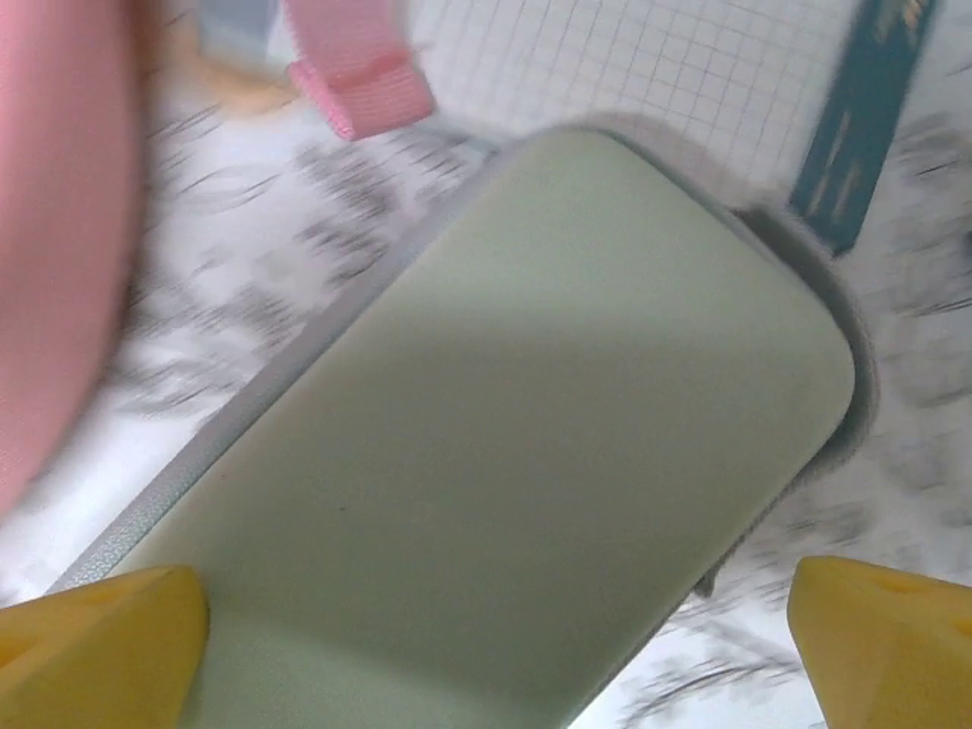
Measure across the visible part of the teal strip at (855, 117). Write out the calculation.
Real size: about 1.6 cm
Edges: (826, 107), (893, 131)
Apparent size = sqrt((893 - 826)^2 + (131 - 107)^2) = 71 px
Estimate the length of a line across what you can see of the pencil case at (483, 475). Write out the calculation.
Real size: about 9.1 cm
Edges: (322, 315), (648, 640)
Apparent size = sqrt((648 - 322)^2 + (640 - 315)^2) = 460 px
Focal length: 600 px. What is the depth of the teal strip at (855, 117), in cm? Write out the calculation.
Distance = focal length * real size / apparent size = 600 * 1.6 / 71 = 13.5 cm
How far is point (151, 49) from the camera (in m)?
0.134
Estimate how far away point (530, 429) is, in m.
0.099
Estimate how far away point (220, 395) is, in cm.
13.4
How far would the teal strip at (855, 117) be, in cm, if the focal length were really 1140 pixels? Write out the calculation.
Distance = focal length * real size / apparent size = 1140 * 1.6 / 71 = 25.7 cm
